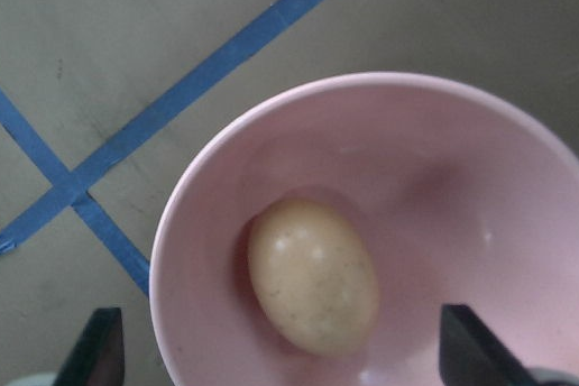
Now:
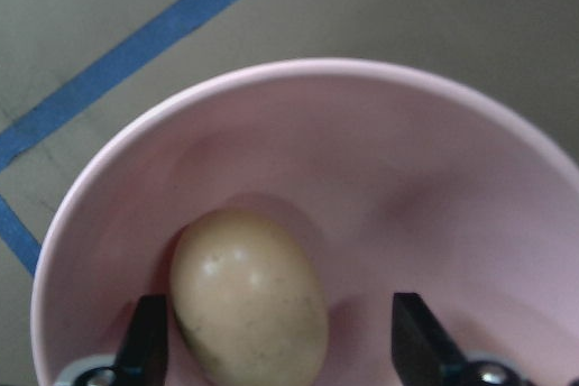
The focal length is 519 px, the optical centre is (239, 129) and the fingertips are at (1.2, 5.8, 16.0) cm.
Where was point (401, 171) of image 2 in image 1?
[425, 159]
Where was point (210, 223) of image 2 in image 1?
[278, 209]
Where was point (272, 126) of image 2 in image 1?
[320, 129]
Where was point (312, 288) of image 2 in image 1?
[364, 255]
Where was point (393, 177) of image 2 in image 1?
[419, 165]
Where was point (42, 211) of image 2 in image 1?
[132, 213]
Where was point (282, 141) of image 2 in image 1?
[328, 142]
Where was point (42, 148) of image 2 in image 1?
[130, 160]
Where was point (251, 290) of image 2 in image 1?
[317, 259]
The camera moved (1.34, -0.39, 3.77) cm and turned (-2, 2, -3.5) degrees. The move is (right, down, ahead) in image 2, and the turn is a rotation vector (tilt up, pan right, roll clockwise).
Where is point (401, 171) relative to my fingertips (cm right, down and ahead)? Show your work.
In image 1: (425, 159)
Lens distortion: small
Corrected for the turn = (425, 159) rotated by (2, -2, 3.5) degrees = (403, 151)
Disparity in y = 151 − 171 = -20 px
Pixels from centre = 151 − 129 = 22 px
Depth = (focal length × move down − pixels from centre × move ahead) ÷ disparity = (519 × (-0.39) − 22 × 3.77) ÷ (-20) = (-202.41 − 82.94) ÷ (-20) = -285.35 ÷ (-20) = 14.3 cm
Right of the camera = (x − centre x) × depth ÷ focal length = (401 − 239) × 14.3 ÷ 519 = 4.5 cm
Down from the camera = (y − centre y) × depth ÷ focal length = (171 − 129) × 14.3 ÷ 519 = 1.2 cm
Offset = (right, down, depth) − fingertips = (4.5, 1.2, 14.3) − (1.2, 5.8, 16.0) = (3.3, -4.6, -1.7) cm
Between the fingers? no
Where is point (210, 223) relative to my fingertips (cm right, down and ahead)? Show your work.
In image 1: (278, 209)
Lens distortion: small
Corrected for the turn = (278, 209) rotated by (2, -2, 3.5) degrees = (255, 192)
Disparity in x = 255 − 210 = 45 px
Pixels from centre = 255 − 239 = 16 px
Depth = (focal length × move right − pixels from centre × move ahead) ÷ disparity = (519 × 1.34 − 16 × 3.77) ÷ 45 = (695.46 − 60.32) ÷ 45 = 635.14 ÷ 45 = 14.1 cm
Right of the camera = (x − centre x) × depth ÷ focal length = (210 − 239) × 14.1 ÷ 519 = -0.8 cm
Down from the camera = (y − centre y) × depth ÷ focal length = (223 − 129) × 14.1 ÷ 519 = 2.6 cm
Offset = (right, down, depth) − fingertips = (-0.8, 2.6, 14.1) − (1.2, 5.8, 16.0) = (-2.0, -3.2, -1.9) cm
Between the fingers? no
